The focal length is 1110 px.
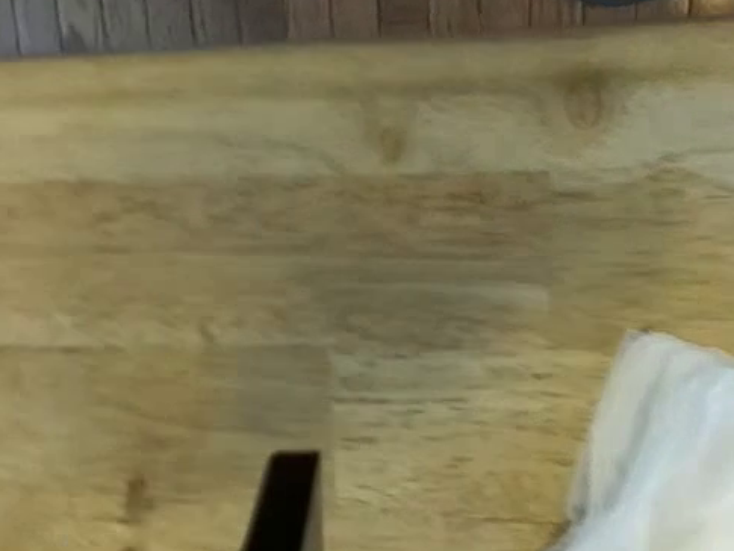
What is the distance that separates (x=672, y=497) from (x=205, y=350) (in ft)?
0.605

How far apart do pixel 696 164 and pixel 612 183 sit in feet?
0.093

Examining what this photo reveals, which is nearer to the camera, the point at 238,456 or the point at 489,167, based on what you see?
the point at 489,167

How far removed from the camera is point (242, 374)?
16.99 inches

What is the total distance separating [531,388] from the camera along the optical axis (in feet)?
1.329

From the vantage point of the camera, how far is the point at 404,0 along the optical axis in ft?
4.365

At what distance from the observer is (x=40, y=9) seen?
4.724ft

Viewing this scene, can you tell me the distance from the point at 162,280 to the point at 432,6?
38.18 inches

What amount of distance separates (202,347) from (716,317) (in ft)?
0.631

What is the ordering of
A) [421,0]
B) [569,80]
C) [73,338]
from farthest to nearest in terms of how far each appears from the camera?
[421,0]
[73,338]
[569,80]

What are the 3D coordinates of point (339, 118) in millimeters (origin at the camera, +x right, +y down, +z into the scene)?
(-9, -53, 384)

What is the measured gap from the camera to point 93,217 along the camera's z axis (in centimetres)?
41.7

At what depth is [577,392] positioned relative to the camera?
40.1 centimetres

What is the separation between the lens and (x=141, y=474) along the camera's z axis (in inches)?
17.88

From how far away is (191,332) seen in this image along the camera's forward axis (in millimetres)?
430

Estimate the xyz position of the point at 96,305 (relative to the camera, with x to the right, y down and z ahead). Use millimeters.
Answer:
(-104, 12, 432)

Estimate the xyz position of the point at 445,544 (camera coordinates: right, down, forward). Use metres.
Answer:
(0.031, 0.106, 0.429)

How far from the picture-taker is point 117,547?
1.529ft

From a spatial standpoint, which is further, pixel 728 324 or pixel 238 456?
pixel 238 456

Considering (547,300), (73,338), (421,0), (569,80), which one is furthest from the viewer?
(421,0)

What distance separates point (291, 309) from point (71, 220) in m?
0.087

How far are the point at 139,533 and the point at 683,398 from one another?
0.229m

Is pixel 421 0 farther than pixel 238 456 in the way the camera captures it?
Yes
